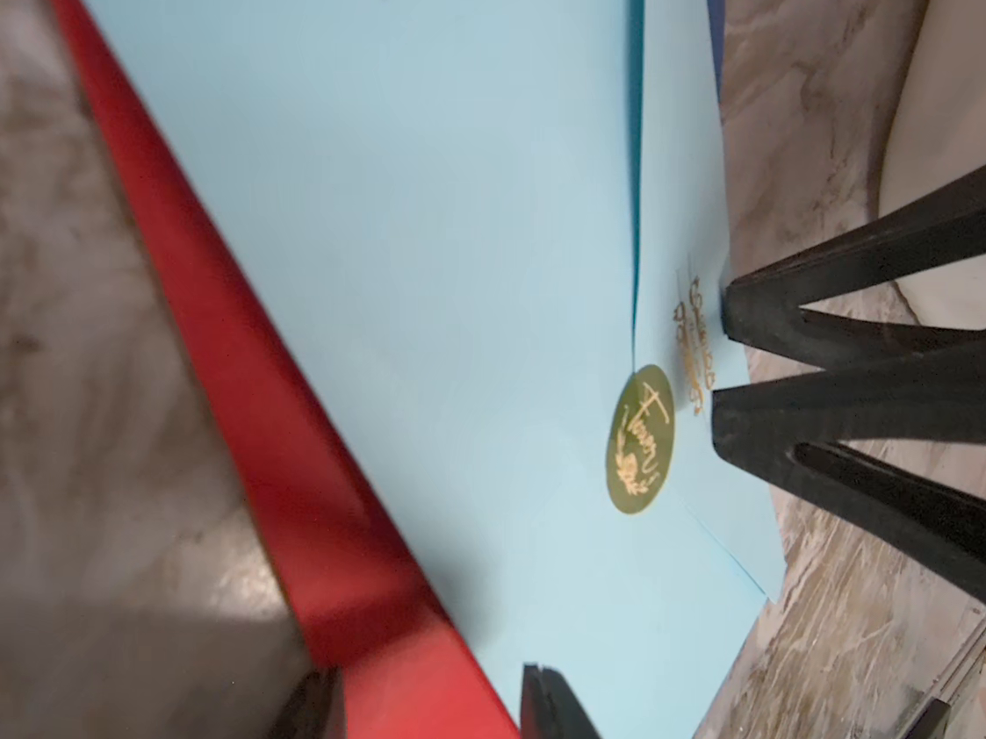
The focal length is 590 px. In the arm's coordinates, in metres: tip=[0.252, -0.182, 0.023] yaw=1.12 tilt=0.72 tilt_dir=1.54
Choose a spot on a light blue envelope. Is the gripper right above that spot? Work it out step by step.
Light blue envelope: pixel (396, 13)
Spot straight below the gripper: (400, 661)
Error right in the picture ≈ -0.003 m
Error up in the picture ≈ 0.095 m
Picture right, in the arm's axes = (cos(yaw), sin(yaw)) = (cos(1.12), sin(1.12)) = (0.436, 0.900)
Picture up, in the arm's axes = (-sin(yaw), cos(yaw)) = (-0.900, 0.436)
Move = error right × picture right + error up × picture up = -0.003 × (0.436, 0.900) + 0.095 × (-0.900, 0.436) = (-0.087, 0.039) m
New position = tip + move = (0.252, -0.182) + (-0.087, 0.039) = (0.165, -0.143) m
Distance to move = √((-0.087)² + 0.039²) = 0.095 m
Lined up (within 0.02 m)? 0.095 ≥ 0.02, so no
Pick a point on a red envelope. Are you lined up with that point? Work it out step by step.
Red envelope: pixel (431, 730)
Spot straight below the gripper: (400, 661)
Error right in the picture ≈ 0.007 m
Error up in the picture ≈ -0.018 m
Picture right, in the arm's axes = (cos(yaw), sin(yaw)) = (cos(1.12), sin(1.12)) = (0.436, 0.900)
Picture up, in the arm's axes = (-sin(yaw), cos(yaw)) = (-0.900, 0.436)
Move = error right × picture right + error up × picture up = 0.007 × (0.436, 0.900) + (-0.018) × (-0.900, 0.436) = (0.019, -0.002) m
New position = tip + move = (0.252, -0.182) + (0.019, -0.002) = (0.271, -0.184) m
Distance to move = √(0.019² + (-0.002)²) = 0.019 m
Lined up (within 0.02 m)? 0.019 < 0.02, so yes
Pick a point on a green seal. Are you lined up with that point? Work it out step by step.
Green seal: pixel (642, 426)
Spot straight below the gripper: (400, 661)
Error right in the picture ≈ 0.067 m
Error up in the picture ≈ 0.028 m
Picture right, in the arm's axes = (cos(yaw), sin(yaw)) = (cos(1.12), sin(1.12)) = (0.436, 0.900)
Picture up, in the arm's axes = (-sin(yaw), cos(yaw)) = (-0.900, 0.436)
Move = error right × picture right + error up × picture up = 0.067 × (0.436, 0.900) + 0.028 × (-0.900, 0.436) = (0.004, 0.073) m
New position = tip + move = (0.252, -0.182) + (0.004, 0.073) = (0.256, -0.109) m
Distance to move = √(0.004² + 0.073²) = 0.073 m
Lined up (within 0.02 m)? 0.073 ≥ 0.02, so no
